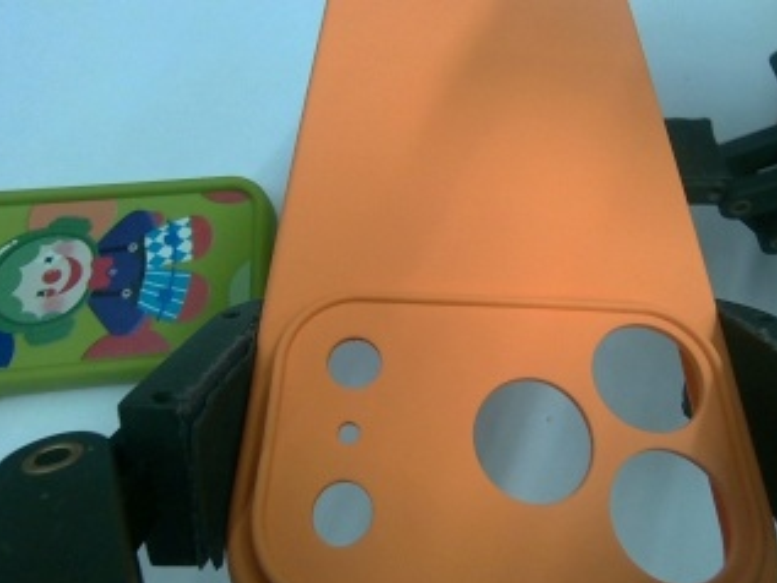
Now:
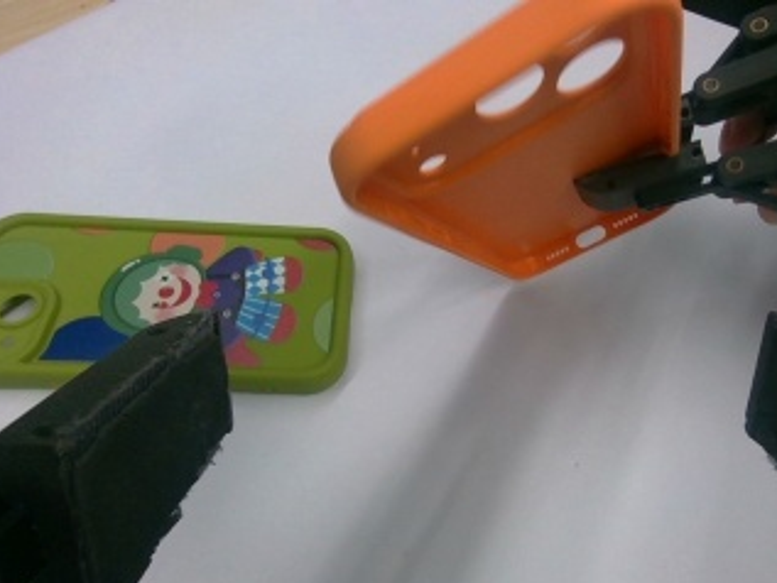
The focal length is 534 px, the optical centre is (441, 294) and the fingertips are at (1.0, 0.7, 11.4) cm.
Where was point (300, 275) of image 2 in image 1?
[209, 236]
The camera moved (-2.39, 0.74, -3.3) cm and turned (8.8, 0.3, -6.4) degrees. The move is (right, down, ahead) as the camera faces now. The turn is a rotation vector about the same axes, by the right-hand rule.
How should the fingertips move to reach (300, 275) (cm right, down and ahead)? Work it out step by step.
Match in image 1: (209, 236)
Lens distortion: small
With the camera's turn undone = (209, 236) rotated by (-8.8, -0.3, 6.4) degrees = (211, 293)
Parallax in x = 211 - 300 = -89 px
Pixels from centre = 211 - 441 = -230 px
Depth = (focal length * move right - pixels from centre * move ahead) / parallax = (534 * (-2.39) - (-230) * (-3.3)) / (-89) = (-1276.26 - 759) / (-89) = -2035.26 / (-89) = 22.9 cm
Right of the camera = (x - centre x) * depth / focal length = (300 - 441) * 22.9 / 534 = -6.0 cm
Down from the camera = (y - centre y) * depth / focal length = (275 - 294) * 22.9 / 534 = -0.8 cm
From the fingertips = (right, down, depth) - fingertips = (-6.0, -0.8, 22.9) - (1.0, 0.7, 11.4) = (-7.0, -1.5, 11.5) cm
Between the fingers? no
